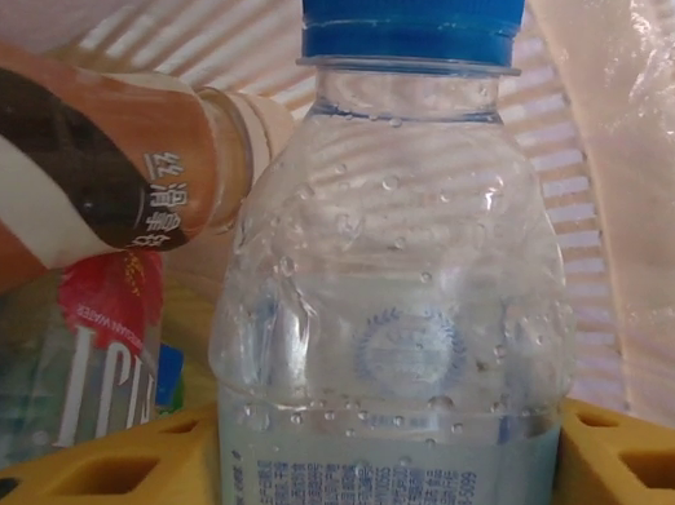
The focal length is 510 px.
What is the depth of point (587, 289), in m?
0.108
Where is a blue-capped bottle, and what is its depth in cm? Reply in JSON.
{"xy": [389, 342], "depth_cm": 6.5}
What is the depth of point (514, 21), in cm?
7.1
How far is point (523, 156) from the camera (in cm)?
7.8
